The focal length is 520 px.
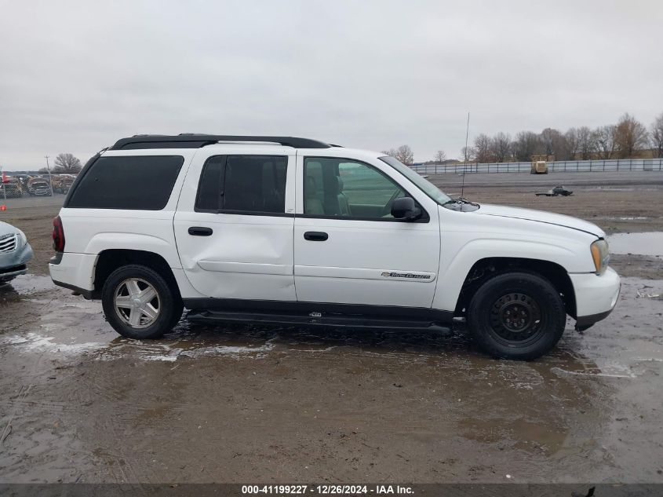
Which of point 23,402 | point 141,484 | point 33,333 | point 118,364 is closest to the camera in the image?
point 141,484

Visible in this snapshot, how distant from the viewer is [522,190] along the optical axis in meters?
26.5

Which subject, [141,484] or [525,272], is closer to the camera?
[141,484]

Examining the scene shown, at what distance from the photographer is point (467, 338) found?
17.9 feet

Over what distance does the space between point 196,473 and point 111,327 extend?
3.27m

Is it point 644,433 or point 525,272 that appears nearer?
point 644,433

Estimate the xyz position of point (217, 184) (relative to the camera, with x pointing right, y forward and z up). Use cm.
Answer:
(-113, 520, 63)

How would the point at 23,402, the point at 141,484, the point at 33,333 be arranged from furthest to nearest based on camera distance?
the point at 33,333 > the point at 23,402 > the point at 141,484

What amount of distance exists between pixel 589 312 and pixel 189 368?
11.7ft

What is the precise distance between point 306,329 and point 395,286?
1432 mm

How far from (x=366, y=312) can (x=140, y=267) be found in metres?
2.36

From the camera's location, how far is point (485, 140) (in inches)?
410

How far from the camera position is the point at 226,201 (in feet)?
16.9

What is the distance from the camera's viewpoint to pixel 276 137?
17.2 feet

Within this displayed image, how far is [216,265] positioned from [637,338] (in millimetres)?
4234

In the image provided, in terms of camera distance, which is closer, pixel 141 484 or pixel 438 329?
pixel 141 484

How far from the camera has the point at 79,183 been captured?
5508 mm

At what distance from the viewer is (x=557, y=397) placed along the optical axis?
159 inches

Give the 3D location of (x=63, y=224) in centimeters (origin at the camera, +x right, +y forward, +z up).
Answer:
(-277, 543, 25)

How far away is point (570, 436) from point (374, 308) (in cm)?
198

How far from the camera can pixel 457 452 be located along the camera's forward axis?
332 cm

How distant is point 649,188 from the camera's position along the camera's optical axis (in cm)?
2528

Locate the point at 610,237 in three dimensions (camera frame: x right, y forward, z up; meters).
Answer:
(5.70, 10.70, 0.22)
